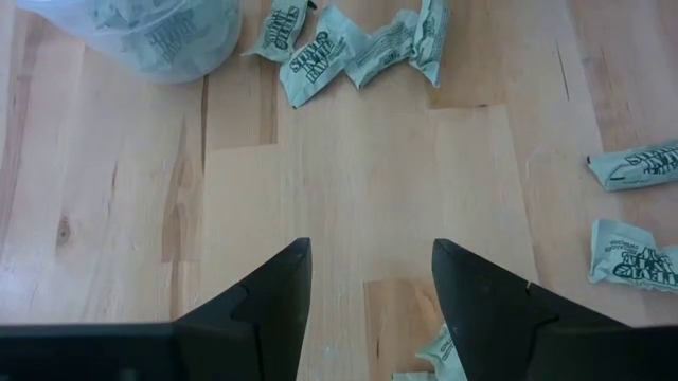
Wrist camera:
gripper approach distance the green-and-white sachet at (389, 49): 120 mm
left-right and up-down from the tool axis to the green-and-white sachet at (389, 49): 17 mm right / 68 mm up
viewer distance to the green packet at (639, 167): 168 mm
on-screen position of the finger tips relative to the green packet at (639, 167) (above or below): below
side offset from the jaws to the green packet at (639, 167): 137 mm right
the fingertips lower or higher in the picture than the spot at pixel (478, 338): higher
